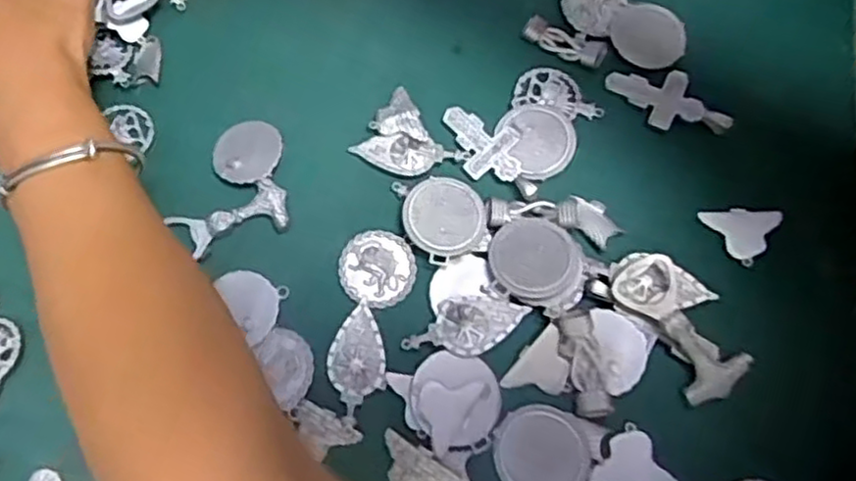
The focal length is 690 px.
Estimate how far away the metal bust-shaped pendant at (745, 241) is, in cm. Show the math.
Edge pixels: (697, 219), (783, 219)
Physical size ≈ 4.2 cm
Size in the image = 783 - 697 = 86 px
Distance from the camera = focal length · physical size / size in the image = 690 · 4.2 / 86 = 33.7 cm
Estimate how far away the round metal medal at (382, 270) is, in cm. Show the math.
Edge pixels: (377, 230), (377, 310)
Physical size ≈ 3.9 cm
Size in the image = 310 - 230 = 80 px
Distance from the camera = focal length · physical size / size in the image = 690 · 3.9 / 80 = 33.6 cm
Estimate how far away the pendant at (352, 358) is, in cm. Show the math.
Edge pixels: (360, 303), (351, 412)
Physical size ≈ 5.1 cm
Size in the image = √((360 - 351)² + (412 - 303)²) = 109 px
Distance from the camera = focal length · physical size / size in the image = 690 · 5.1 / 109 = 32.3 cm
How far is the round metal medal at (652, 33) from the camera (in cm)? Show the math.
Edge pixels: (607, 35), (686, 35)
Physical size ≈ 4.4 cm
Size in the image = 686 - 607 = 79 px
Distance from the camera = focal length · physical size / size in the image = 690 · 4.4 / 79 = 38.4 cm
